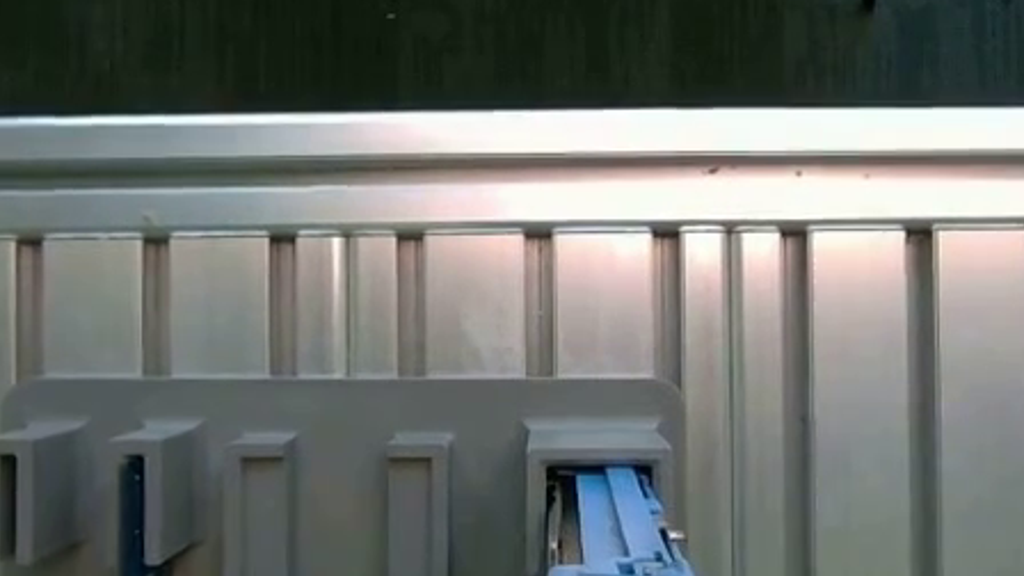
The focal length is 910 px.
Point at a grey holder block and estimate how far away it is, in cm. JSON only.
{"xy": [417, 456], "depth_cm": 26.1}
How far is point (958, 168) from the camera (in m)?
0.284
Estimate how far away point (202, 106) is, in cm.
110.2
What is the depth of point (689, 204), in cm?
28.2
